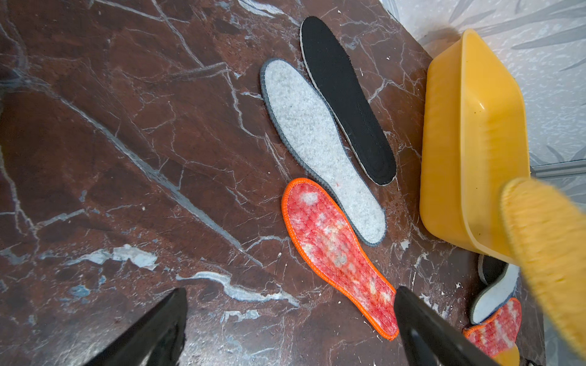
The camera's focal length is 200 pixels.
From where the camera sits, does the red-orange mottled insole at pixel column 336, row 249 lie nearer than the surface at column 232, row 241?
no
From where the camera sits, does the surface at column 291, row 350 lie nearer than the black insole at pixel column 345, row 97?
yes
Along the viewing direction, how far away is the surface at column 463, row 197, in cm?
That's 27 cm.
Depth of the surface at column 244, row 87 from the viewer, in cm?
23 cm.
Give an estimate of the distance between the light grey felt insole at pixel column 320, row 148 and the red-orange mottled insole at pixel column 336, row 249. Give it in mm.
About 117 mm, straight-line.
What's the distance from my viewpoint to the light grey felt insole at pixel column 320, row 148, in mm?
Roughly 256 mm.
